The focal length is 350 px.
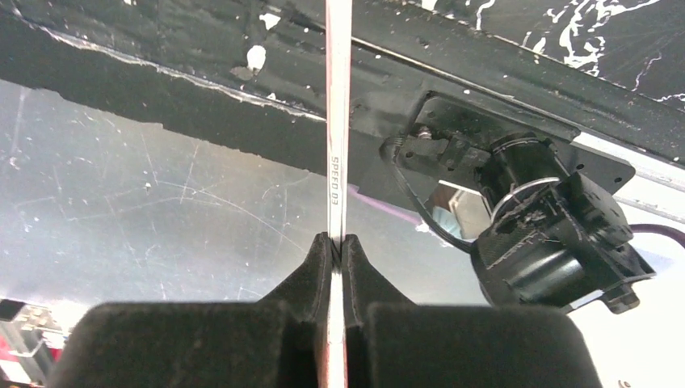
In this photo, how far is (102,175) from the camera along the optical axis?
1.101 ft

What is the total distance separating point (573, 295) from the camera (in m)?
0.176

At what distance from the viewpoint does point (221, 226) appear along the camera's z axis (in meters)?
0.374

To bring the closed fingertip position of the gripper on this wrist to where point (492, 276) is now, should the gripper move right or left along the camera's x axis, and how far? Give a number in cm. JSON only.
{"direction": "right", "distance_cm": 9.2}

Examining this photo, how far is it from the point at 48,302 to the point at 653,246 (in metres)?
0.771

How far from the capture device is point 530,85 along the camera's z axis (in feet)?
0.847

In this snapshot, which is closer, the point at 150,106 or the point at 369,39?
the point at 369,39

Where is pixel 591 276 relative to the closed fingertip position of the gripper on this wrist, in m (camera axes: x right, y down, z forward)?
(0.124, 0.019, 0.021)

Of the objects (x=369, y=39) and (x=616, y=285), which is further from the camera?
(x=369, y=39)

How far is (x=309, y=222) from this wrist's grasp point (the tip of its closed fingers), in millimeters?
217

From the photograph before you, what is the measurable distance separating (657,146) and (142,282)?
0.571 metres

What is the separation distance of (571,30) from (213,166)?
298 mm

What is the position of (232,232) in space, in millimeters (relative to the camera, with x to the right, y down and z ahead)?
(-121, 38, 380)

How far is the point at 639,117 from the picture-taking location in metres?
0.270

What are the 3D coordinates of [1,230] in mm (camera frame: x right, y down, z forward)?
(-394, 38, 398)

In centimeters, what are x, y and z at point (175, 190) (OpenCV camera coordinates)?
(-16.5, -0.7, 34.3)

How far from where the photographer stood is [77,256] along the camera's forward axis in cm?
42.4

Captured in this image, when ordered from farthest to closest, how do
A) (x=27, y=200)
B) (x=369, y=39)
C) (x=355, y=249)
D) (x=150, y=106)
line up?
(x=27, y=200), (x=150, y=106), (x=369, y=39), (x=355, y=249)

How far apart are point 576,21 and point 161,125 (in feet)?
1.049

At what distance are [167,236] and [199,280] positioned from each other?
0.081 metres

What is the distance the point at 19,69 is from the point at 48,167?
0.101 meters

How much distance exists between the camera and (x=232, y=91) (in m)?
0.271

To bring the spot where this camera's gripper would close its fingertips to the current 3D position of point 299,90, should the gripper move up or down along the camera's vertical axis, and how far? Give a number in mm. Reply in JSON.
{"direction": "up", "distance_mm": 103}

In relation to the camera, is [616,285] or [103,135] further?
[103,135]

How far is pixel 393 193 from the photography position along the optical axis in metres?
0.332

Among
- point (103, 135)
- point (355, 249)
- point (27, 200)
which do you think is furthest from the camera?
point (27, 200)

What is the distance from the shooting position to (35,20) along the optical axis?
24.5cm
